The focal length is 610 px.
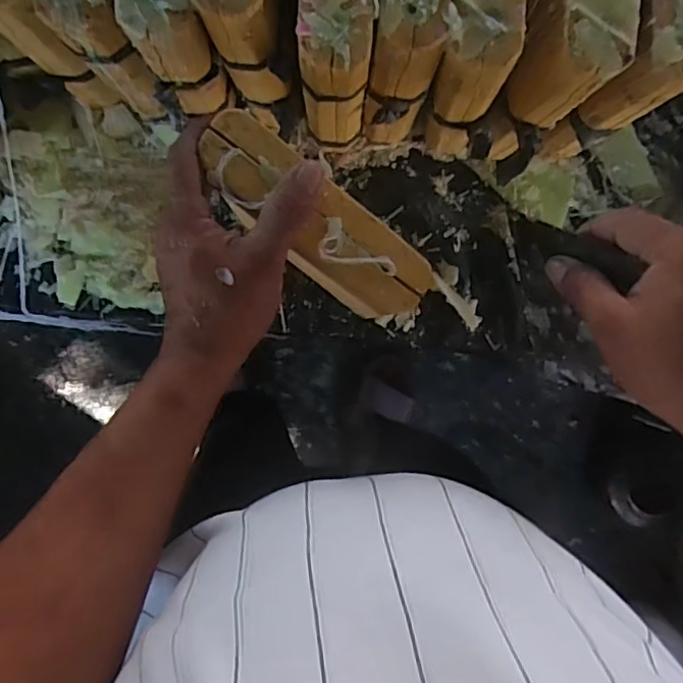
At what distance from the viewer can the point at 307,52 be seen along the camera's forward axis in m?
0.37

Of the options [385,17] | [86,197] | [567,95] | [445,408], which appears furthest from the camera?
[445,408]

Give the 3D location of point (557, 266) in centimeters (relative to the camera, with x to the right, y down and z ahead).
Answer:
(13.3, -4.6, 37.5)

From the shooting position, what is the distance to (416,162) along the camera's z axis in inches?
23.21

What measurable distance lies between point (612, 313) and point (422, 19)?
0.677ft

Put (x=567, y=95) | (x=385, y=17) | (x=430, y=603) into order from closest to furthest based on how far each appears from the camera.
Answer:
(x=430, y=603) → (x=385, y=17) → (x=567, y=95)

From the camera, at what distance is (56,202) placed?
1.832ft

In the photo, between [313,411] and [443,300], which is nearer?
[443,300]

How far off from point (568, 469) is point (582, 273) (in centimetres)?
113.7

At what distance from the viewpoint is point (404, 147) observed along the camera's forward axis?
57.5 cm

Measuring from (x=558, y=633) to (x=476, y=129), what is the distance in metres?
0.38

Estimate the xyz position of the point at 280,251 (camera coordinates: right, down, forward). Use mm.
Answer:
(-35, -52, 353)

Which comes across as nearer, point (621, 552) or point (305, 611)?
point (305, 611)

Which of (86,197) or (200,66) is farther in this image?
(86,197)

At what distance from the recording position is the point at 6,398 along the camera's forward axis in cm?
136.3

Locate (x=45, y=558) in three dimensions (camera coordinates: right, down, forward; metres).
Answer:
(-0.148, 0.108, 0.303)

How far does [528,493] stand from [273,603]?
1288 millimetres

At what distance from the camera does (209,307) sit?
34.6cm

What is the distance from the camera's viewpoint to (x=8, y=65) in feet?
1.79

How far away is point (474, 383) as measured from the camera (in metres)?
1.35

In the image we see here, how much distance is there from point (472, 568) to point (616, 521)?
50.46 inches

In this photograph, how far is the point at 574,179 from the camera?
1.927 ft

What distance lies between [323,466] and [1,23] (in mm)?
1089
